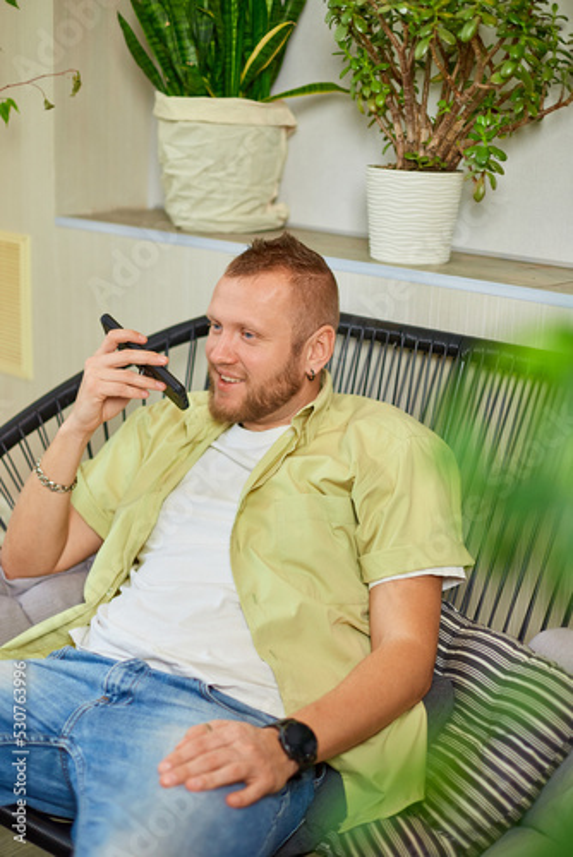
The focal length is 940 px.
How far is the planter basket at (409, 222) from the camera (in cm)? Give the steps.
Opposite edges: (414, 171), (414, 266)
Physical span ≈ 21.2 cm
Apparent span = 266 − 171 = 95 px
Depth = focal length × physical span ÷ apparent span = 940 × 21.2 ÷ 95 = 209.8 cm
